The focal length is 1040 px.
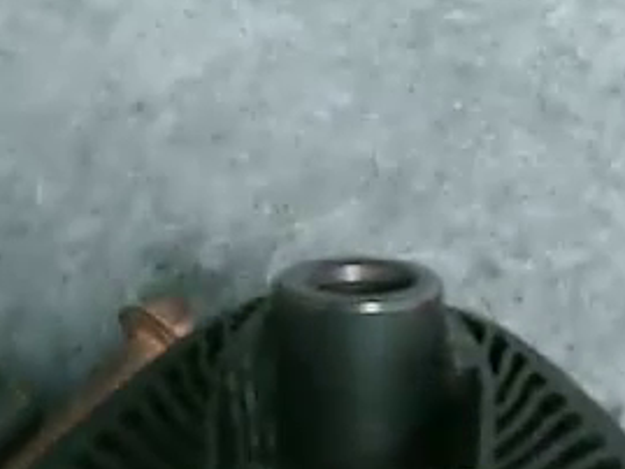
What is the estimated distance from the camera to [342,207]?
8.89 inches

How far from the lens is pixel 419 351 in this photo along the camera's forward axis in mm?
113

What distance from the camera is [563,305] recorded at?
0.695 ft

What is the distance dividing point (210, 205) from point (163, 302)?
3.4cm

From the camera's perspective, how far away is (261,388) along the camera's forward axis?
0.116 meters

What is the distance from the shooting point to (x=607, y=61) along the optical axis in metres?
0.258

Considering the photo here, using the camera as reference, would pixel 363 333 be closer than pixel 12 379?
Yes

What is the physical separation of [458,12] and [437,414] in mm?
171

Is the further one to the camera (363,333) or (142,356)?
(142,356)

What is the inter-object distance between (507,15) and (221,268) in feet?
0.353

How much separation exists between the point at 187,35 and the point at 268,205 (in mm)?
57

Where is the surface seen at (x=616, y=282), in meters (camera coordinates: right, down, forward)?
(0.064, 0.010, 0.216)

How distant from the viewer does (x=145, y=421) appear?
10.3cm

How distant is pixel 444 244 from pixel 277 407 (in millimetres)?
109

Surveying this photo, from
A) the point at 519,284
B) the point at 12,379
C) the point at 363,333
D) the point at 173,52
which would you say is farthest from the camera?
the point at 173,52

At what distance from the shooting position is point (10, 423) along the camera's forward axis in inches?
7.26

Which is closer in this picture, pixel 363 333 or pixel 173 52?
pixel 363 333

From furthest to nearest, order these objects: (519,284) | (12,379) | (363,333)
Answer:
(519,284), (12,379), (363,333)

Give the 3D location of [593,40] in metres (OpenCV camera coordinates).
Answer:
(0.073, -0.050, 0.263)

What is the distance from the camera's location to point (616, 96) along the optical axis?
25.0cm

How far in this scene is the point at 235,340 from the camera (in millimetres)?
116

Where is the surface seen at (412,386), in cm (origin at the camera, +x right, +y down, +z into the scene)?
(1.1, 1.6, 11.3)

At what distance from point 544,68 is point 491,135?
2.9 centimetres
